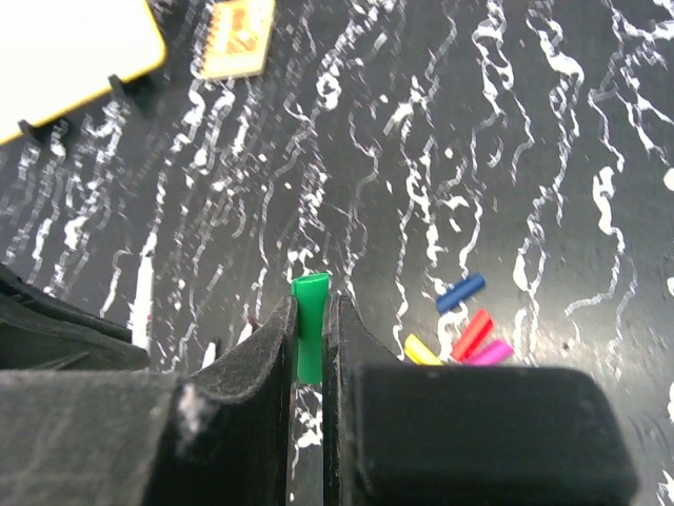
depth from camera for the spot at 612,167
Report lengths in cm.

Close to 31.4 cm.

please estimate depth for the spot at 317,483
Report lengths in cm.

Somewhere near 31.9 cm.

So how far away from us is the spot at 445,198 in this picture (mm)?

Roughly 351 mm from the viewpoint.

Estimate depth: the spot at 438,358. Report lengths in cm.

Approximately 31.6 cm.

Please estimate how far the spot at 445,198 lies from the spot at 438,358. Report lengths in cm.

It's about 13.3 cm.

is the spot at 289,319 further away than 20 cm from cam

No

